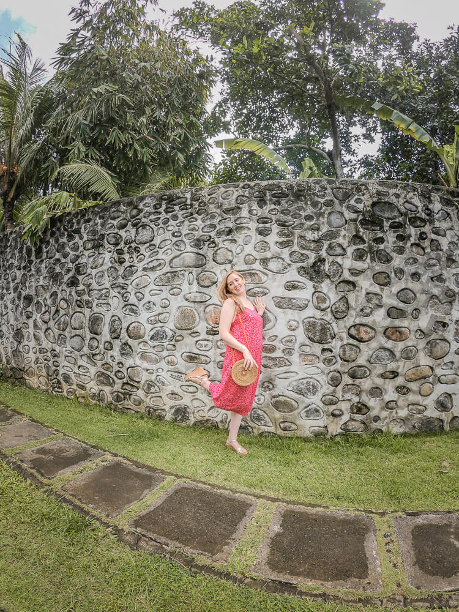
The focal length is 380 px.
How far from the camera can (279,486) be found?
2781 millimetres

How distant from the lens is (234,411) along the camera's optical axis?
335 cm

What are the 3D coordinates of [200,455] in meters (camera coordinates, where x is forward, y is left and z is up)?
(3.27, 0.25, -1.29)

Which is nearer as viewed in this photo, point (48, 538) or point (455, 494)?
point (48, 538)

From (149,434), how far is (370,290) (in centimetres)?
257

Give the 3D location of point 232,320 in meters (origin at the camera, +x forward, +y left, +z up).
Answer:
(3.22, -0.02, -0.12)

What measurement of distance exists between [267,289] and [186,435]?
5.39 feet

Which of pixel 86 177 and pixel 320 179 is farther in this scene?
pixel 86 177

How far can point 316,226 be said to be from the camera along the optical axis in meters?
3.70

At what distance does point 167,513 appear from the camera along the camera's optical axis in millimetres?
2350

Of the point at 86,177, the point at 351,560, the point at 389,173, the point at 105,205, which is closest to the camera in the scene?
the point at 351,560

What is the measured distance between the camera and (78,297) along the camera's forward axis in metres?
4.79

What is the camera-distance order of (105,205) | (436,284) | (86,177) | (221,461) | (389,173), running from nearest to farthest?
(221,461) → (436,284) → (105,205) → (86,177) → (389,173)

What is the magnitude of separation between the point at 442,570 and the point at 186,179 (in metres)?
7.39

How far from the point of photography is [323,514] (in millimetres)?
2402

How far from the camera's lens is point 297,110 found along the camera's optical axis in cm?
971

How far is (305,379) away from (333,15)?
9048 millimetres

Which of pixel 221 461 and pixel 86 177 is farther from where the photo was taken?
pixel 86 177

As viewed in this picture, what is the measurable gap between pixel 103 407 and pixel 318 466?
2643 mm

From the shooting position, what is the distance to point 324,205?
3707 millimetres

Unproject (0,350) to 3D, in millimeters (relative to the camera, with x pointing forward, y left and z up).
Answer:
(6258, 3785, -743)

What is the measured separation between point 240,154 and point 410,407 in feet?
23.9

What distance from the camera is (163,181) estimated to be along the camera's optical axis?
20.1 feet
